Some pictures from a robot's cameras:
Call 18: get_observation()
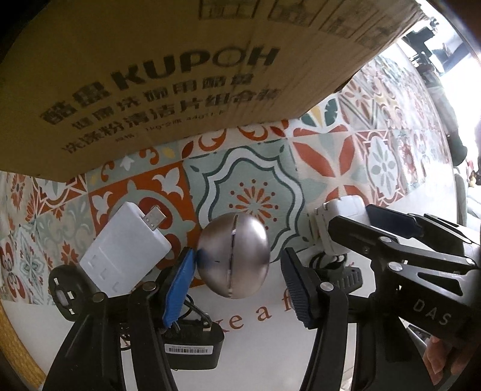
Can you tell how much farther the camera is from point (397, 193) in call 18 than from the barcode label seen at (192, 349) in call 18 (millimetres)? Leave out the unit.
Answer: 77
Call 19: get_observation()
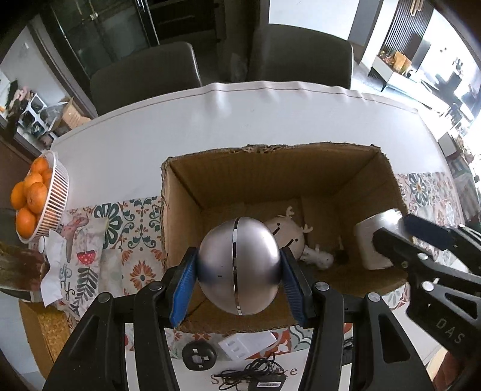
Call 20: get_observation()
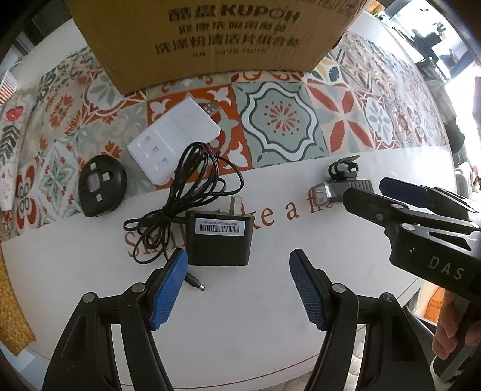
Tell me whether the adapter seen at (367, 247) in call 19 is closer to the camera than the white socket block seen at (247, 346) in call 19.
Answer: Yes
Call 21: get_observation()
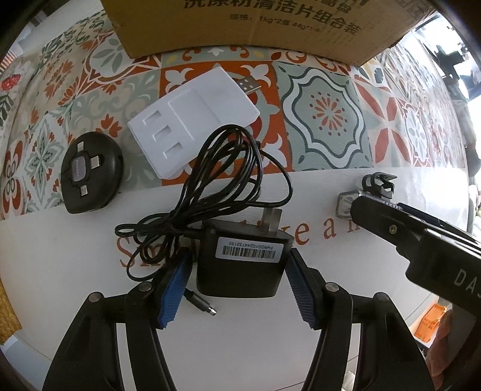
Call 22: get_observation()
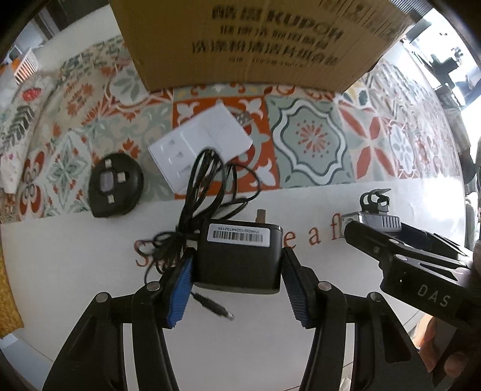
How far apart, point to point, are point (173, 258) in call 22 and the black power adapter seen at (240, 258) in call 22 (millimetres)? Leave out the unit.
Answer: 62
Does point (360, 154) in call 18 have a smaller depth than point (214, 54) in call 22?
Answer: No
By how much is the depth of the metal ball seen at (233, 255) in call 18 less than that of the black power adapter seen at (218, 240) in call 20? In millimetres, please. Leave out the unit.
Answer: 26
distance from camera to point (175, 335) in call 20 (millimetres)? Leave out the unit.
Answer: 157
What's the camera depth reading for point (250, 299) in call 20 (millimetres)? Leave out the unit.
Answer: 169
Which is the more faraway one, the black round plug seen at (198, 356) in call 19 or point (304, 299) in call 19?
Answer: black round plug seen at (198, 356) in call 19
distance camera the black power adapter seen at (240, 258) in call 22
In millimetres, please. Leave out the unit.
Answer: 103
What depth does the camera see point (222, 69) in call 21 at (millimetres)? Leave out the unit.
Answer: 100
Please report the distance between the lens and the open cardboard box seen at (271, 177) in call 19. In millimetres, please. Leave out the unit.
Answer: 205
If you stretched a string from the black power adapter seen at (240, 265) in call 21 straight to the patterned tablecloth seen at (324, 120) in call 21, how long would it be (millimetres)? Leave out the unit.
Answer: 129
